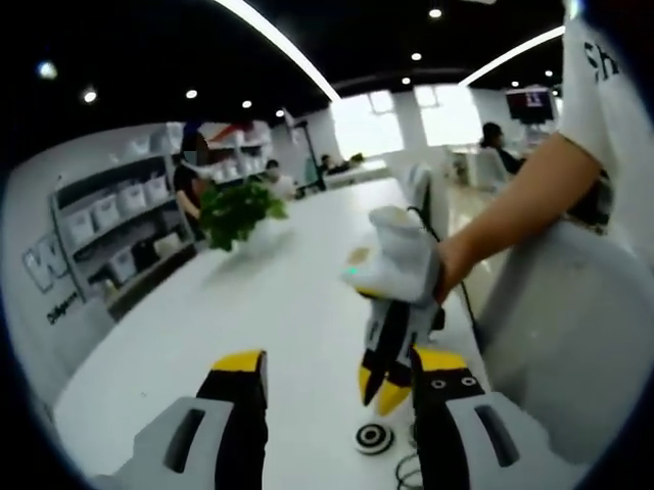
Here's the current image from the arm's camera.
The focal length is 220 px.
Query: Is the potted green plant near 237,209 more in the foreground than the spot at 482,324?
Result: No
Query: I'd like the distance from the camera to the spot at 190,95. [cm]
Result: 185.0 cm
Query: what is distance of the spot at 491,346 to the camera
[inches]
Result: 8.9 in
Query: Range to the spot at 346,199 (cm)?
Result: 132.4 cm
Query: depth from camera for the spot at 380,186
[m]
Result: 1.465 m
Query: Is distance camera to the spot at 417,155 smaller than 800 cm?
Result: Yes
